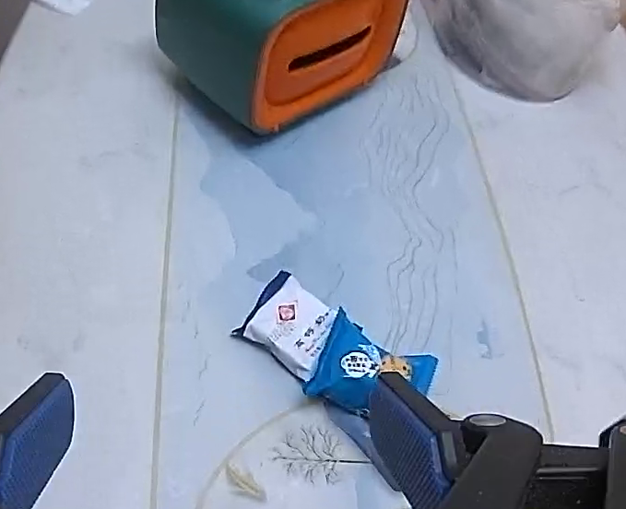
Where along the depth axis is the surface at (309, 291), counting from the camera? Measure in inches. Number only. 20.7
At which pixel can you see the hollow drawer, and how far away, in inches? No hollow drawer in view
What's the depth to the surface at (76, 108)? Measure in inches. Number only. 23.5
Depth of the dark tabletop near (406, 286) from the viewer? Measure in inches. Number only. Not visible
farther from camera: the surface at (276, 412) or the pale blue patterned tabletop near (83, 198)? pale blue patterned tabletop near (83, 198)
